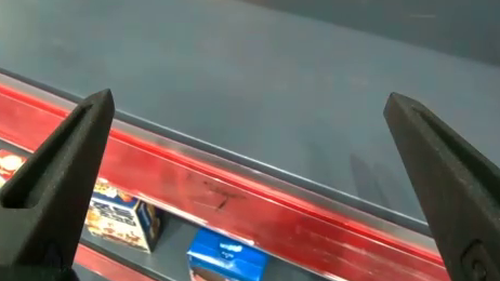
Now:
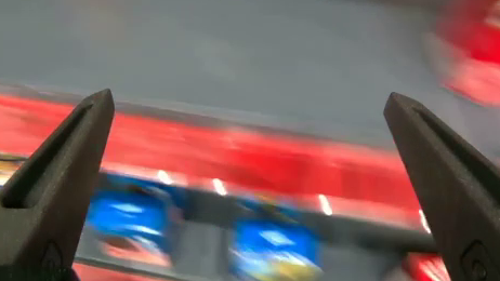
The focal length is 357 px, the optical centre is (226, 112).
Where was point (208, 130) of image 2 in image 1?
hidden
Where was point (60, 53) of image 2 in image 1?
[257, 108]
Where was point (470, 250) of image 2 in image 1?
on the gripper
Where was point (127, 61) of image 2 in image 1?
[344, 136]
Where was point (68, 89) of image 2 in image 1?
[276, 166]
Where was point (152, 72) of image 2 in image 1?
[380, 161]
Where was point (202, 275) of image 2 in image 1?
out of view
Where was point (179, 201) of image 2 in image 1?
hidden
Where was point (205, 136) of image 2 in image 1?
hidden
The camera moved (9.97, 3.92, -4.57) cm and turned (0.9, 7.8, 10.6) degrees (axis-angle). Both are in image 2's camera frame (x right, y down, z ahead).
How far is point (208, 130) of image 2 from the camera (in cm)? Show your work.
In image 1: hidden, so can't triangulate
Depth: about 20.1 cm
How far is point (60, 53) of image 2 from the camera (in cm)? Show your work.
In image 1: (257, 108)
Lens distortion: small
With the camera's turn undone = (257, 108) rotated by (-0.9, -7.8, -10.6) degrees = (208, 112)
Shift in x = 208 - 60 = 148 px
Pixels from centre = 208 - 226 = -18 px
Depth = (focal length * move right - pixels from centre * move ahead) / shift = (357 * 9.97 - (-18) * (-4.57)) / 148 = (3559.29 - 82.26) / 148 = 3477.03 / 148 = 23.5 cm
